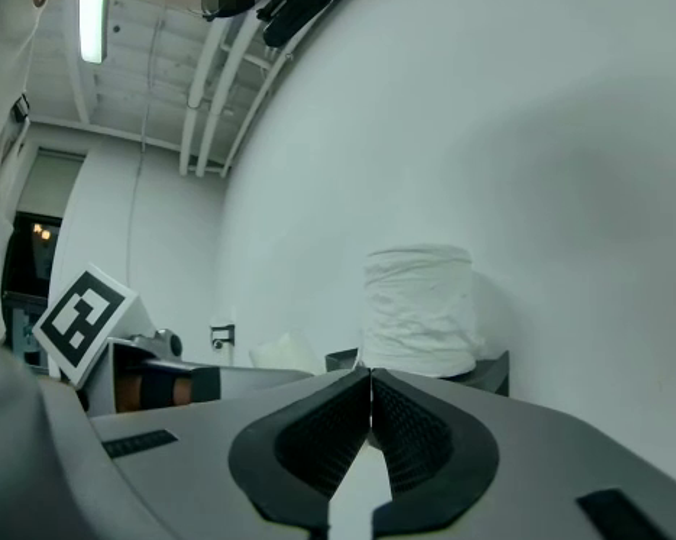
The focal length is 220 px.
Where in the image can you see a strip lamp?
[96, 18]

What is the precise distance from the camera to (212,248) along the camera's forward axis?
6.497 ft

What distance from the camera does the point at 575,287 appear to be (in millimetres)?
114

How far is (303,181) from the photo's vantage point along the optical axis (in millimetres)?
544

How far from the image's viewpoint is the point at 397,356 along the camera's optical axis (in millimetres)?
147

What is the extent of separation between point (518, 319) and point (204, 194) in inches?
99.89

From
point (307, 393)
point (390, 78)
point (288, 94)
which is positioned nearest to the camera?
point (307, 393)

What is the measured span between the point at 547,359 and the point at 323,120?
64.3cm

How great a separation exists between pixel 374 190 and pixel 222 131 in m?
2.120

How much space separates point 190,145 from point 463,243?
7.340 ft

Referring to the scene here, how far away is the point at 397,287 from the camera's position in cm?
15.5

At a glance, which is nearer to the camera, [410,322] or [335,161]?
[410,322]

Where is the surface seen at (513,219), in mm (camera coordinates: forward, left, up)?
(161, -163, 47)

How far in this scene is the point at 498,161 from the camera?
0.565 ft

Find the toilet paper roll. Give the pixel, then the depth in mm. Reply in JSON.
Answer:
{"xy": [417, 313], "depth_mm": 145}

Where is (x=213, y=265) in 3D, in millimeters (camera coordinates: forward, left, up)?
(1955, 1153, 32)

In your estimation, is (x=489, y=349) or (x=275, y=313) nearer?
(x=489, y=349)

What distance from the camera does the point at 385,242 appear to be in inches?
11.55

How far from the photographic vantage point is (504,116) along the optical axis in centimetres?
16.3
